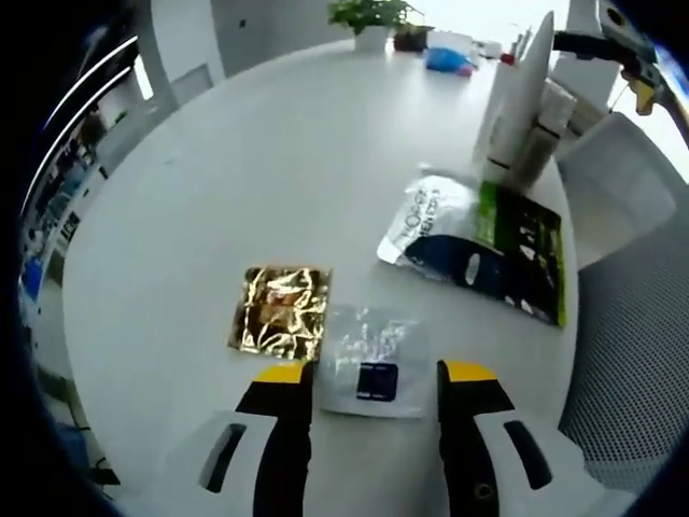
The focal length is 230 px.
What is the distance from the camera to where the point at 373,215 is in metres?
0.173

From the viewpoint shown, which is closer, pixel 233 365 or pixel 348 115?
pixel 233 365

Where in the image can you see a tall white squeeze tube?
(521, 92)

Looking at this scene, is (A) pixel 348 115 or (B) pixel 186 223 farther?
(A) pixel 348 115

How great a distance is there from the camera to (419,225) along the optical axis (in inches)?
6.52

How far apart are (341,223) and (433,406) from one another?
0.140 m

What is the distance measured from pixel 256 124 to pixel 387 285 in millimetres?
319

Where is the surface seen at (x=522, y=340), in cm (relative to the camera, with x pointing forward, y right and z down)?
(12.2, 10.6, 5.1)

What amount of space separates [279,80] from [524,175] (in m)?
0.599

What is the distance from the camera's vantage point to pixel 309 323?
134 mm

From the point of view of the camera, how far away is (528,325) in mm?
127

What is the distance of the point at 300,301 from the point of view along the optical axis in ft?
0.462

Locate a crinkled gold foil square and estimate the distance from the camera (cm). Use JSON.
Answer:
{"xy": [281, 310], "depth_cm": 13.8}

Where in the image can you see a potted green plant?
(371, 18)

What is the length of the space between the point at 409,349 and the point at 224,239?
0.168m

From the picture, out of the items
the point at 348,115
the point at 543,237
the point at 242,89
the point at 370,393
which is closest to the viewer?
the point at 370,393

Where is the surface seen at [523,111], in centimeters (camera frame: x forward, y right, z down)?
(11.1, 11.8, -11.5)

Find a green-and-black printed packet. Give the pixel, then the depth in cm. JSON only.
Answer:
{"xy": [528, 259], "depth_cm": 14.9}

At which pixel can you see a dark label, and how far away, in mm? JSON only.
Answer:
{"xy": [378, 383], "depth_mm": 117}

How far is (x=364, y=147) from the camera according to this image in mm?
220

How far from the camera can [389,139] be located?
227mm

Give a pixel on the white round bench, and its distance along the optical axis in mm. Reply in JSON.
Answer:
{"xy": [269, 151], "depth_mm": 226}

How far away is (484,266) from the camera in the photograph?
0.147m
